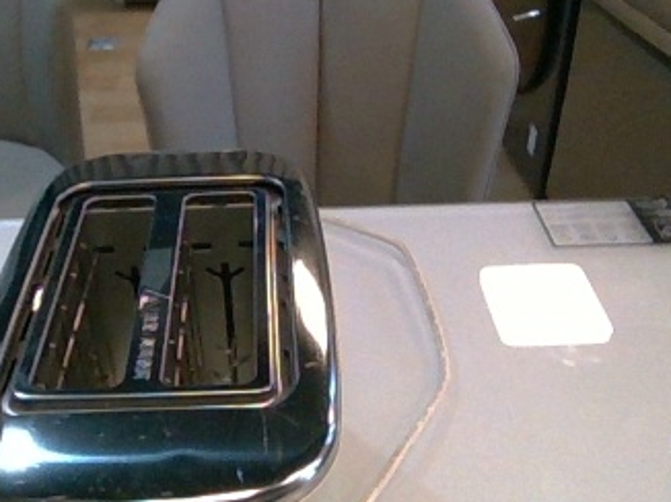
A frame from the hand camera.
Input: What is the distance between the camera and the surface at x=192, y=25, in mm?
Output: Approximately 1036 mm
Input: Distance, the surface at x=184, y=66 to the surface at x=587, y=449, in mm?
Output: Approximately 709 mm
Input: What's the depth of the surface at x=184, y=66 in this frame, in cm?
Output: Approximately 103.6 cm
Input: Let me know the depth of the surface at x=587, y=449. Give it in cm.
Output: Approximately 54.4 cm
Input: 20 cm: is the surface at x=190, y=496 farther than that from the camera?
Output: Yes
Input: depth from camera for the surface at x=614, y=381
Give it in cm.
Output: Approximately 59.8 cm
